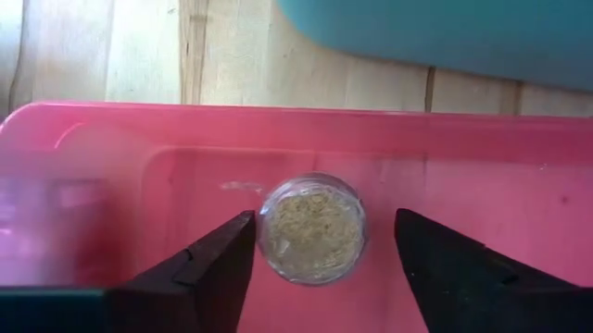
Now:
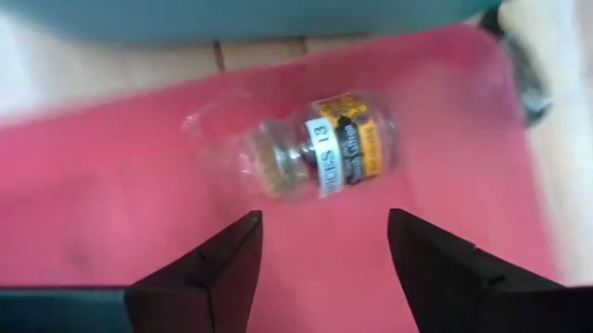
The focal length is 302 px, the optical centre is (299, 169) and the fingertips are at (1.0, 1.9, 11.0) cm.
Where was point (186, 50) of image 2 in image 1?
[400, 69]
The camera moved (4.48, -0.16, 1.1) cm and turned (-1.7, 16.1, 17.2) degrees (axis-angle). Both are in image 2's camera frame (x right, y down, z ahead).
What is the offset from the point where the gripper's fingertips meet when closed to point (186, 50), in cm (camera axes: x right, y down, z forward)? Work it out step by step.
Same point in image 1: (400, 69)
Lens distortion: small
Corrected for the turn = (400, 69) rotated by (1.7, -16.1, -17.2) degrees = (280, 51)
Parallax in x = 280 - 186 = 94 px
Pixels from centre = 280 - 299 = -19 px
Depth = (focal length * move right - pixels from centre * move ahead) / parallax = (302 * 4.48 - (-19) * 1.1) / 94 = (1352.96 - (-20.9)) / 94 = 1373.86 / 94 = 14.6 cm
Right of the camera = (x - centre x) * depth / focal length = (186 - 299) * 14.6 / 302 = -5.5 cm
Down from the camera = (y - centre y) * depth / focal length = (50 - 169) * 14.6 / 302 = -5.8 cm
From the fingertips = (right, down, depth) - fingertips = (-5.5, -5.8, 14.6) - (1.0, 1.9, 11.0) = (-6.5, -7.7, 3.6) cm
Would closing now pinch that exact spot? no
